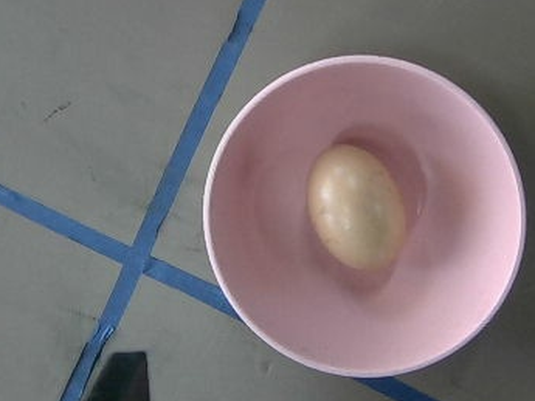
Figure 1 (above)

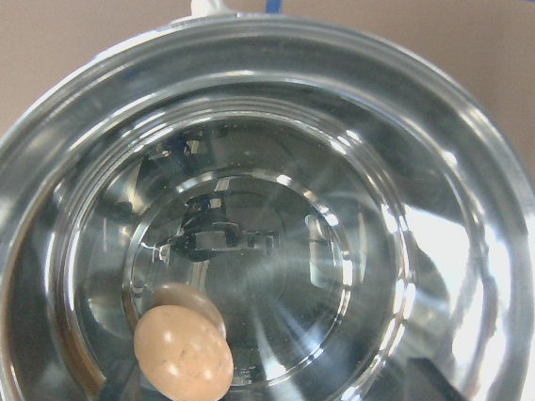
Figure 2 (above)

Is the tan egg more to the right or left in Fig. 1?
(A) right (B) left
A
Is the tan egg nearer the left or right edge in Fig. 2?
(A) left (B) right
A
